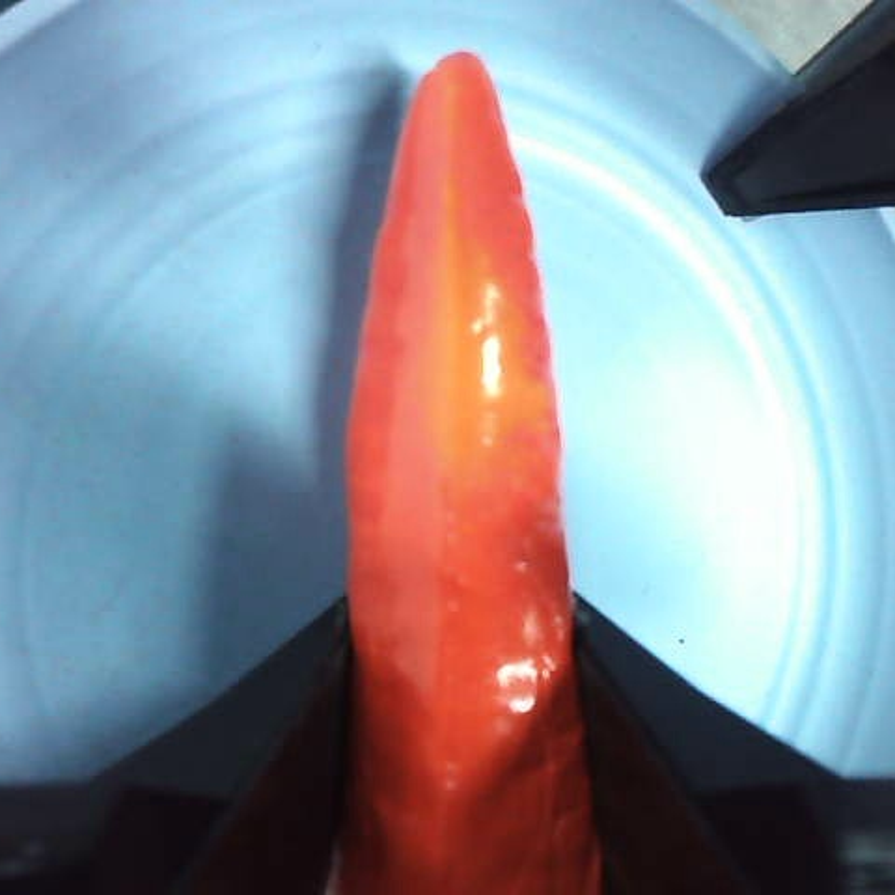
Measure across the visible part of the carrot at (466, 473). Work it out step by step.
Real size ≈ 2.9 cm
Edge pixels: (349, 473), (560, 473)
Size in pixels = 560 - 349 = 211 px
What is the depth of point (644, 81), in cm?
15.7
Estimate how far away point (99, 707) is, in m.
0.136
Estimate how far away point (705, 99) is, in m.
0.158
